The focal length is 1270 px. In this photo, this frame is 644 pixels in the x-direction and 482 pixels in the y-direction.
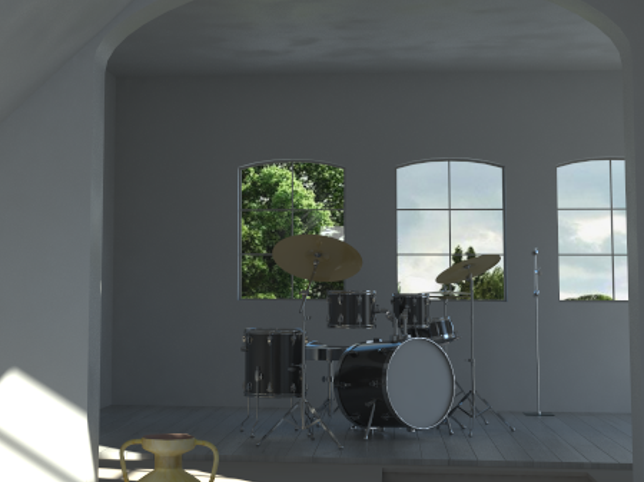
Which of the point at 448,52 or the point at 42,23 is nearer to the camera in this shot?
the point at 42,23

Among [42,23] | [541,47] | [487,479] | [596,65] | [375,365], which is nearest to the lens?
[42,23]

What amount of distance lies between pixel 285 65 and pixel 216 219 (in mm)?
1531

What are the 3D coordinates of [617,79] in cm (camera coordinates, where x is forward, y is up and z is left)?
(1115, 141, -256)

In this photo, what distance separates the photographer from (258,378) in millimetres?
8868

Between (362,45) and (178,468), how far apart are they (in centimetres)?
453

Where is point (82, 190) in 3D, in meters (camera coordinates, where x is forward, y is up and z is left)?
(6.12, 0.24, 1.17)

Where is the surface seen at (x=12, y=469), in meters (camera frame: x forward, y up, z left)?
(6.08, -1.10, 1.49)

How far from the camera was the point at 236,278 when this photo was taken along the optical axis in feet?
36.9

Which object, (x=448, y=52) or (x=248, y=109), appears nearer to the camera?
(x=448, y=52)

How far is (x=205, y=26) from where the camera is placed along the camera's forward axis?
9218 millimetres

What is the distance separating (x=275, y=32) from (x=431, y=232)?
2699 mm

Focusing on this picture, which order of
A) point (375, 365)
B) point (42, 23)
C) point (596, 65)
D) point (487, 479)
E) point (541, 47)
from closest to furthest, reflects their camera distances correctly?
point (42, 23)
point (487, 479)
point (375, 365)
point (541, 47)
point (596, 65)

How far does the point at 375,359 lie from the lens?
8838mm

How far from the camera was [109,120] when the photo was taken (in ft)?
36.5

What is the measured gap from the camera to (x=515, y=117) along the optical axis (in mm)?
11181

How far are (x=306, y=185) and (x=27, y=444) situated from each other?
5.62 m

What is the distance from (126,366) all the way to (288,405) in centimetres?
147

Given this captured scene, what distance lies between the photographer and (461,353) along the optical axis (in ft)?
36.5

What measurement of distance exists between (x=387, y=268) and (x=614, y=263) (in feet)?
6.41

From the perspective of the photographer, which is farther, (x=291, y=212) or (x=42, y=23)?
(x=291, y=212)

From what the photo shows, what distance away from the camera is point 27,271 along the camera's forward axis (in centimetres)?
612

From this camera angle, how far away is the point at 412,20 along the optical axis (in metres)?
9.09
